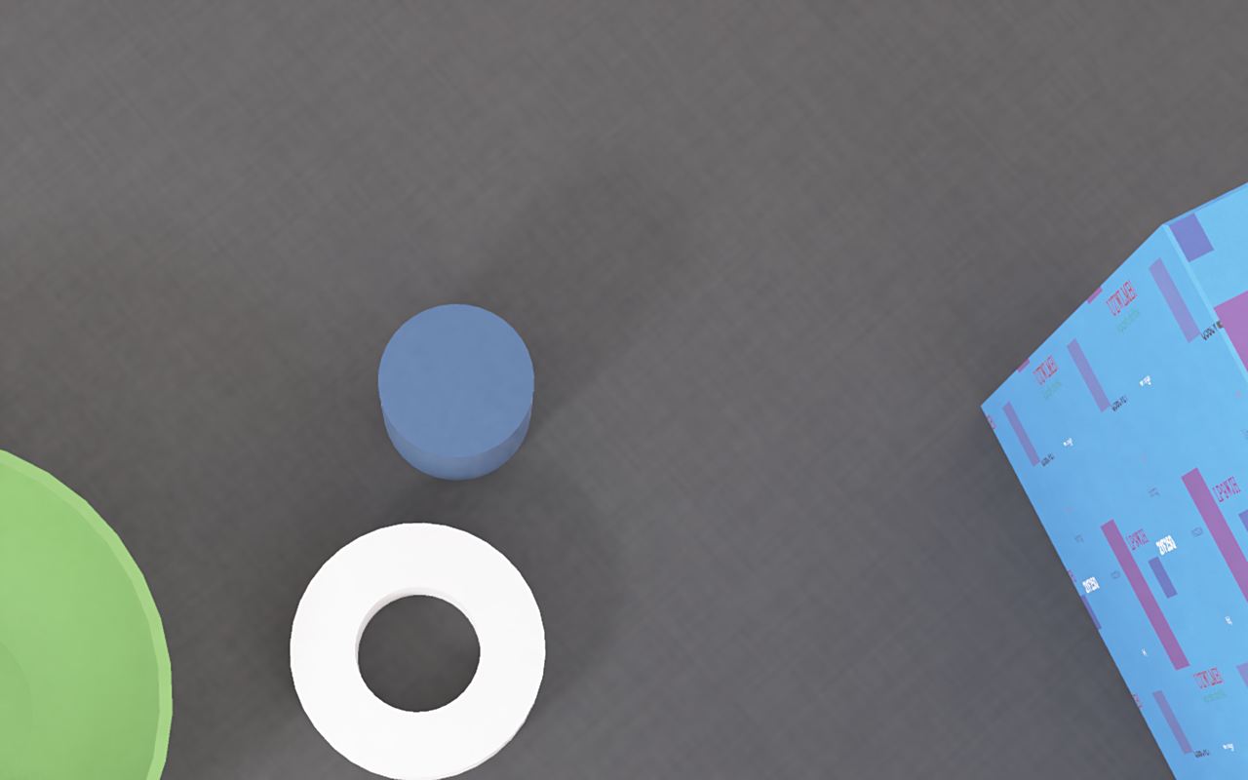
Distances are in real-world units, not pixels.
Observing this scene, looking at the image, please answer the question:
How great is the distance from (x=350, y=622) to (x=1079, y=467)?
7.36 inches

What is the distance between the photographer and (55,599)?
0.732 m

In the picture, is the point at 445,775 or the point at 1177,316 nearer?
the point at 1177,316

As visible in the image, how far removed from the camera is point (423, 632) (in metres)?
0.747

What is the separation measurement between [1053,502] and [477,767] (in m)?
0.163

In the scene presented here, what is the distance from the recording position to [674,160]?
30.43 inches

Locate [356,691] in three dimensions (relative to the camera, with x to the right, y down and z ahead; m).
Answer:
(-0.068, 0.076, 0.724)

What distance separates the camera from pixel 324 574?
72.9cm

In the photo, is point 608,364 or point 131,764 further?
point 608,364

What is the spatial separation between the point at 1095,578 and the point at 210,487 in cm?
23.0

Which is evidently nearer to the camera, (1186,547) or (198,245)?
(1186,547)

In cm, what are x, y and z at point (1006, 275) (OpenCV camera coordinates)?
(10.3, -3.1, 77.2)

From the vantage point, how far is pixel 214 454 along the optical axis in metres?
0.752

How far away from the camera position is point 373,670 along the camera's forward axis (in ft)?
2.443

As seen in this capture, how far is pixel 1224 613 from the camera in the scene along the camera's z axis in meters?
0.642

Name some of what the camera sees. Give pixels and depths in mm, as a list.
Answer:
- cylinder [456,391]: 719 mm

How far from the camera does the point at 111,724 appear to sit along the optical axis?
72.3 centimetres

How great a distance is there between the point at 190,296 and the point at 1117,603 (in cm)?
25.4
